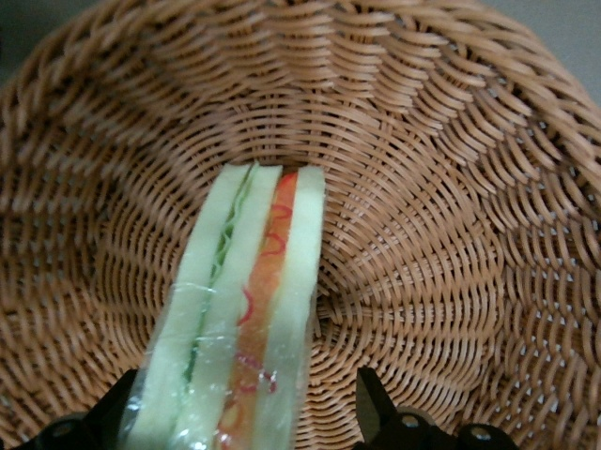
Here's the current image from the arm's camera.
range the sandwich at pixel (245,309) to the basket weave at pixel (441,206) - 11.2 centimeters
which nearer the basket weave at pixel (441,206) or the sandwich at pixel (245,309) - the sandwich
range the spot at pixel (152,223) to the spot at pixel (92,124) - 5.7 centimeters
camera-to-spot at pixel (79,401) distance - 19.1 centimeters
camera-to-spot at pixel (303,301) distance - 13.6 centimeters
